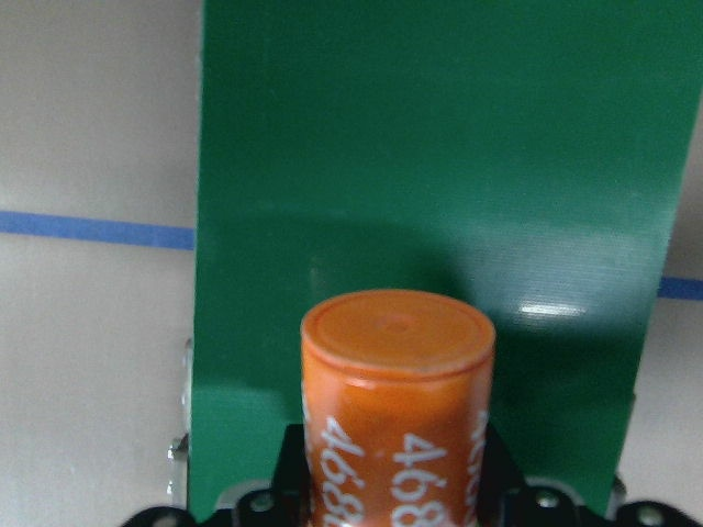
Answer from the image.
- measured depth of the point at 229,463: 0.177 m.
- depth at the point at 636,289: 0.164 m.
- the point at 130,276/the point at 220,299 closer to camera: The point at 220,299.
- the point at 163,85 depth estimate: 0.219 m.
